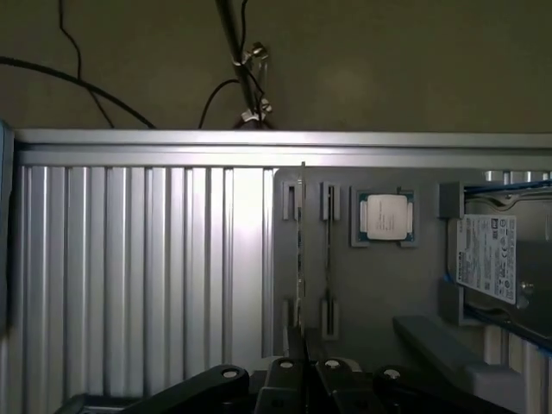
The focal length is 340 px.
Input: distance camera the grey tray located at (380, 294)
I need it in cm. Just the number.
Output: 33.0
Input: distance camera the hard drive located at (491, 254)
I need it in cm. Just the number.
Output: 25.7
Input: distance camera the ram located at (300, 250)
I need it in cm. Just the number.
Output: 32.9
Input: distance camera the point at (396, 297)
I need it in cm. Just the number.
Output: 33.0
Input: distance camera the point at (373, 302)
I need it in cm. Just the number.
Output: 33.0
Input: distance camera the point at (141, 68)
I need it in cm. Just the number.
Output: 118.3
